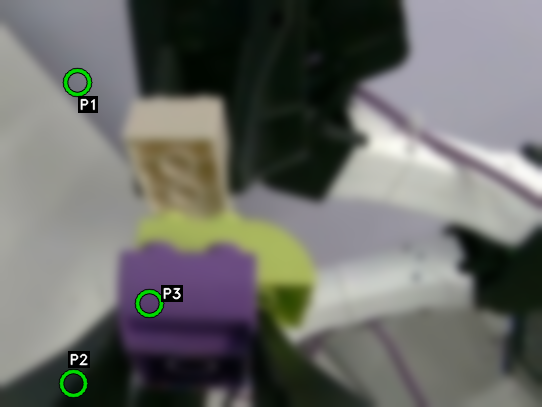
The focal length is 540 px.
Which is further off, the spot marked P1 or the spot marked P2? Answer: spot marked P1
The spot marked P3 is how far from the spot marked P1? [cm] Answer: 68.2
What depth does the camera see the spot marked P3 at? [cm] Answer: 11.6
